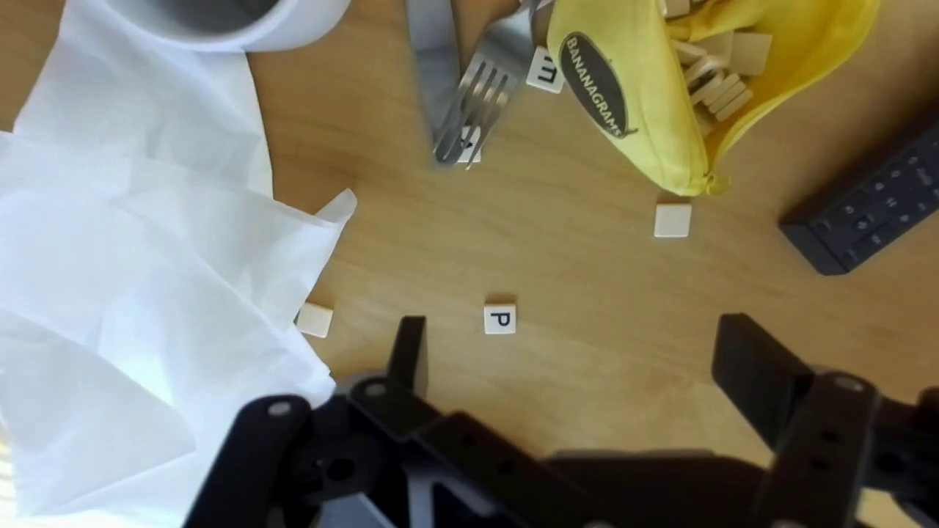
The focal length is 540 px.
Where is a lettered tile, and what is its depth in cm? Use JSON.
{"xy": [545, 70], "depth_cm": 26.9}
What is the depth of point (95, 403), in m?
0.233
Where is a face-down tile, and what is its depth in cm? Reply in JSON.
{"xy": [673, 220], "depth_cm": 29.6}
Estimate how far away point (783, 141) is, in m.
0.283
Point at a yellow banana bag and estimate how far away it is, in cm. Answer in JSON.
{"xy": [623, 110], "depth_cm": 24.3}
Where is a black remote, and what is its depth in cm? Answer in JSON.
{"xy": [874, 198], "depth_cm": 27.6}
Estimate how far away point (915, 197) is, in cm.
27.5
